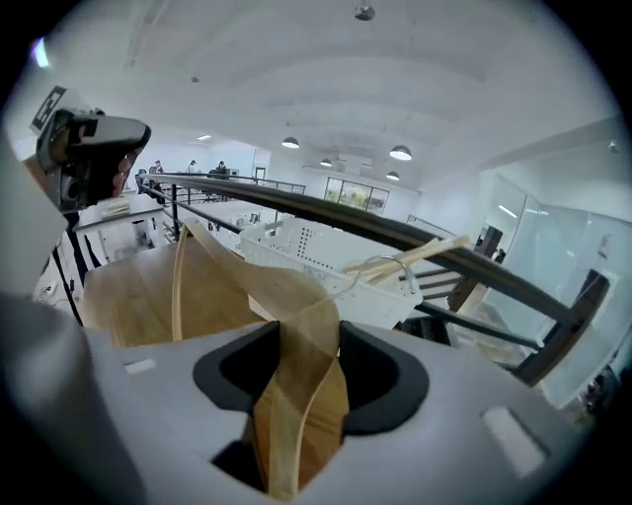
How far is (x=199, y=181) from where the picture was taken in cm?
74.4

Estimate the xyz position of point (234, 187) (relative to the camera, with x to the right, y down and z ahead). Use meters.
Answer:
(-0.362, -0.286, 0.624)

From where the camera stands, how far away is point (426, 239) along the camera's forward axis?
1.217 feet

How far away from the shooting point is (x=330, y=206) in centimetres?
47.6

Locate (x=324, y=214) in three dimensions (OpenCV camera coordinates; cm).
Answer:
(4.1, -11.4, 48.3)

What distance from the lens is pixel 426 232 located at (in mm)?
383

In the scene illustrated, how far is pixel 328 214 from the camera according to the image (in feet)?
1.562

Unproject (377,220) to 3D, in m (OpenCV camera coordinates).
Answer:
(0.197, -0.086, 0.422)

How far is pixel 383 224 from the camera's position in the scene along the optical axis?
0.415 meters

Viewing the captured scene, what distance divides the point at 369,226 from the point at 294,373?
0.417 metres

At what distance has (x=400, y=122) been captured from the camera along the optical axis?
2966 millimetres

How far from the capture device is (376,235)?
0.429 meters

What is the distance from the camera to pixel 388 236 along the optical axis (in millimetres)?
413
